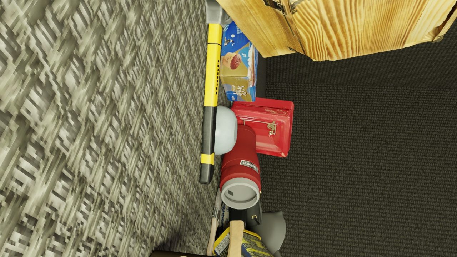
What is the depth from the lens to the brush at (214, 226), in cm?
69.9
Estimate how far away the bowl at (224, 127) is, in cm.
69.3
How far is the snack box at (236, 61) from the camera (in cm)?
75.3
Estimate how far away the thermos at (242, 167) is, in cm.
73.5
